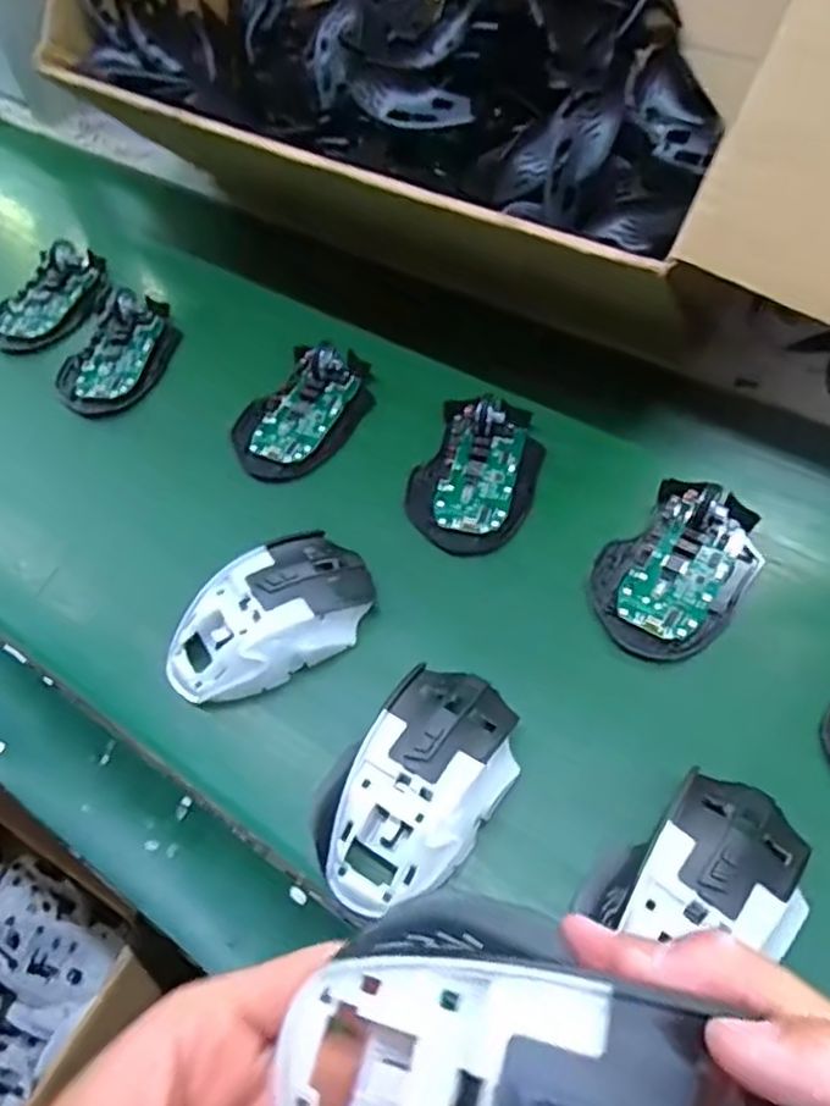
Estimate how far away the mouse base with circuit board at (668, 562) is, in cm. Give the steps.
Endpoints: (740, 503), (614, 644)
True span ≈ 10.5 cm
Span in the image = √((740 - 614)² + (644 - 503)²) = 189 px
Focal length ≈ 750 px
Distance from the camera = focal length × true span / span in the image = 750 × 10.5 / 189 = 41.7 cm
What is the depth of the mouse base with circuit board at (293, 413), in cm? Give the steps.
Endpoints: (354, 353), (252, 478)
True span ≈ 10.9 cm
Span in the image = √((354 - 252)² + (478 - 353)²) = 161 px
Distance from the camera = focal length × true span / span in the image = 750 × 10.9 / 161 = 50.8 cm
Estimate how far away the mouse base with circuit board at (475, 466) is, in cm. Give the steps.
Endpoints: (513, 405), (442, 552)
True span ≈ 10.0 cm
Span in the image = √((513 - 442)² + (552 - 405)²) = 163 px
Distance from the camera = focal length × true span / span in the image = 750 × 10.0 / 163 = 46.0 cm
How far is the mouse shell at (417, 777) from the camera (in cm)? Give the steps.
Endpoints: (497, 690), (340, 908)
True span ≈ 12.4 cm
Span in the image = √((497 - 340)² + (908 - 690)²) = 269 px
Distance from the camera = focal length × true span / span in the image = 750 × 12.4 / 269 = 34.6 cm
